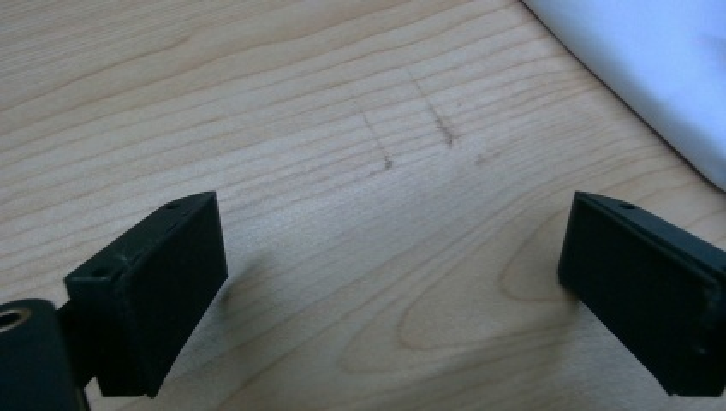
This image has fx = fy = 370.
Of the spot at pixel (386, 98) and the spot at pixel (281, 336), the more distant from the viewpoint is the spot at pixel (386, 98).
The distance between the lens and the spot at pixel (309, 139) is 119 mm.
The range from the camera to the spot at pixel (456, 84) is 126 mm.
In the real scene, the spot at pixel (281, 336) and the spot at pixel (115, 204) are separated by 67 mm, point to point.
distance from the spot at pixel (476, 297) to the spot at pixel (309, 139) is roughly 69 mm
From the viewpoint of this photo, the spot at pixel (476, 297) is 96 mm away.
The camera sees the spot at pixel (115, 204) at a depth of 112 mm.
